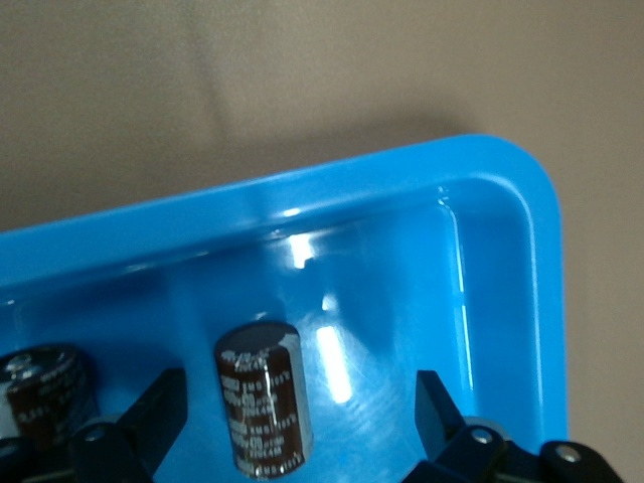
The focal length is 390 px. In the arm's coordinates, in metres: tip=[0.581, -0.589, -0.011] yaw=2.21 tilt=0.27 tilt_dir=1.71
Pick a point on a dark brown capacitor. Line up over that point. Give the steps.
Dark brown capacitor: pixel (262, 407)
Where the gripper would land: (300, 393)
Offset right in the image ≈ -0.018 m
Offset up in the image ≈ 0.020 m (measured in the arm's xy plane; from this camera angle, the point appears below the landing spot)
Image right, in the arm's axes = (cos(yaw), sin(yaw)) = (cos(2.21), sin(2.21)) = (-0.597, 0.803)
Image up, in the arm's axes = (-sin(yaw), cos(yaw)) = (-0.803, -0.597)
Move = offset right × image right + offset up × image up = -0.018 × (-0.597, 0.803) + 0.020 × (-0.803, -0.597) = (-0.005, -0.026) m
New position = tip + move = (0.581, -0.589) + (-0.005, -0.026) = (0.576, -0.615) m
Length of the move = √((-0.005)² + (-0.026)²) = 0.026 m
Already lined up (within 0.02 m)? 0.026 ≥ 0.02, so no
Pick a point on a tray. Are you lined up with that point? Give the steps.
Tray: pixel (403, 166)
Where the gripper would land: (300, 393)
Offset right in the image ≈ 0.027 m
Offset up in the image ≈ 0.093 m
Image right, in the arm's axes = (cos(yaw), sin(yaw)) = (cos(2.21), sin(2.21)) = (-0.597, 0.803)
Image up, in the arm's axes = (-sin(yaw), cos(yaw)) = (-0.803, -0.597)
Move = offset right × image right + offset up × image up = 0.027 × (-0.597, 0.803) + 0.093 × (-0.803, -0.597) = (-0.091, -0.034) m
New position = tip + move = (0.581, -0.589) + (-0.091, -0.034) = (0.490, -0.623) m
Length of the move = √((-0.091)² + (-0.034)²) = 0.097 m
Lined up (within 0.02 m)? 0.097 ≥ 0.02, so no
